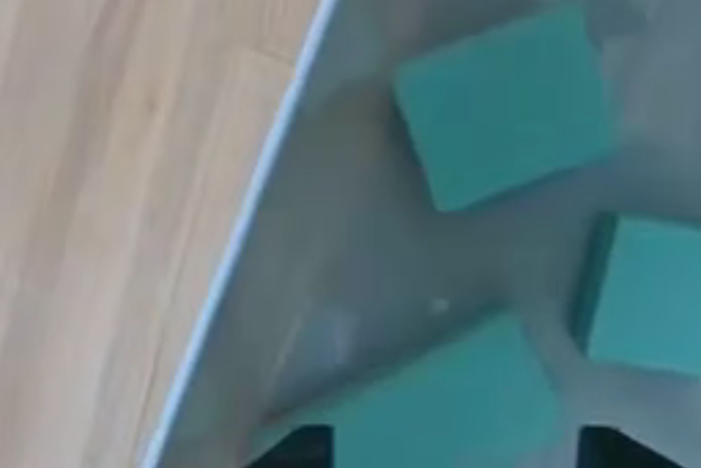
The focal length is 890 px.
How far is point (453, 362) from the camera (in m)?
0.179
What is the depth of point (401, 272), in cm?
19.1
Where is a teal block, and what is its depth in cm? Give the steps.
Position in the image: (502, 94)
Endpoints: (411, 142), (602, 74)
Apparent size = √((602 − 411)² + (142 − 74)²) = 203 px
Actual size ≈ 3.8 cm
Depth = focal length × actual size ÷ apparent size = 890 × 3.8 ÷ 203 = 16.7 cm
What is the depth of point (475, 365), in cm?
17.9
